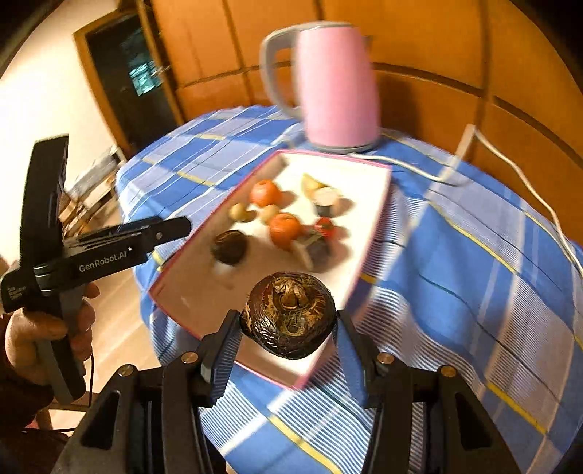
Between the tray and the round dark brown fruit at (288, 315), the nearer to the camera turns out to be the round dark brown fruit.
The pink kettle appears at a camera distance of 27.3 centimetres.
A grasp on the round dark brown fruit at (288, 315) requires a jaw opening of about 4.4 centimetres.
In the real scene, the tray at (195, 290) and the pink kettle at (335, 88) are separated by 35.1 centimetres, point to point.
